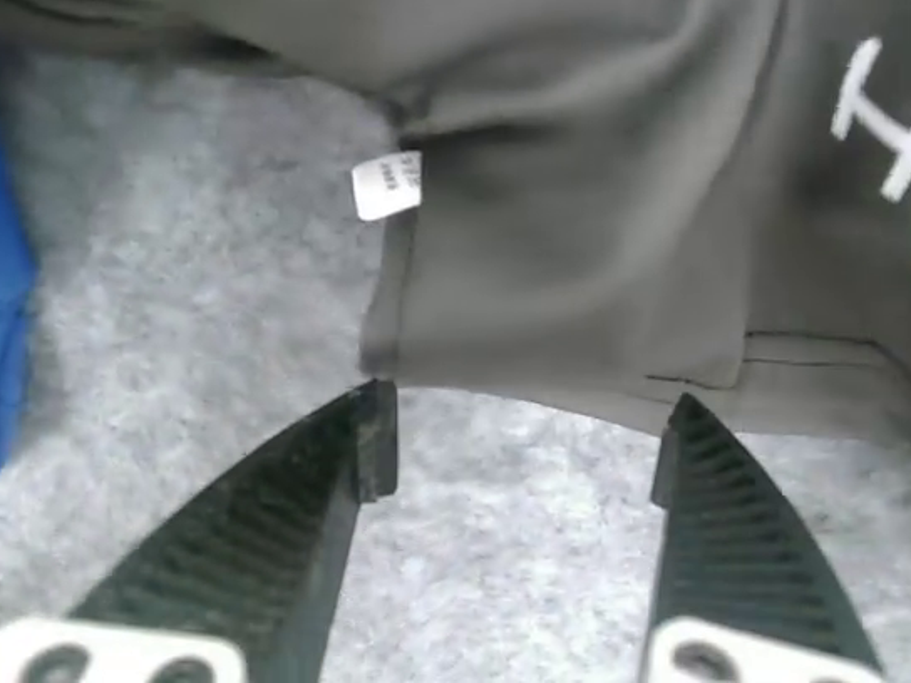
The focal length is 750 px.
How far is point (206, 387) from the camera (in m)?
0.17
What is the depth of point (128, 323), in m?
0.16
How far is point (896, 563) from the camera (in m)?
0.18
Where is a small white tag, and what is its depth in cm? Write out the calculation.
Location: (387, 184)
Edges: (354, 191), (420, 181)
Size in the image = √((420 - 354)² + (191 - 181)²) = 67 px
Actual size ≈ 1.3 cm
Depth = focal length · actual size / size in the image = 750 · 1.3 / 67 = 14.6 cm
